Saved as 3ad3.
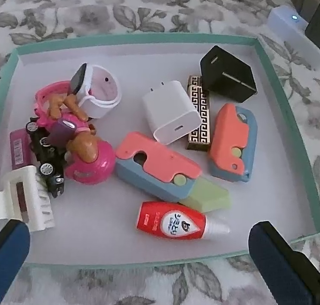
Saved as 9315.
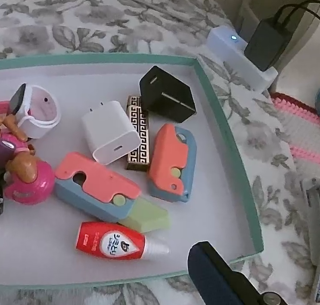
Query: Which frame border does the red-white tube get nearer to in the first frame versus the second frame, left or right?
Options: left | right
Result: right
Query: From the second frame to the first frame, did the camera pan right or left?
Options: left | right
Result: left
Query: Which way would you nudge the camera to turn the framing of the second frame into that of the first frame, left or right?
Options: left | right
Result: left
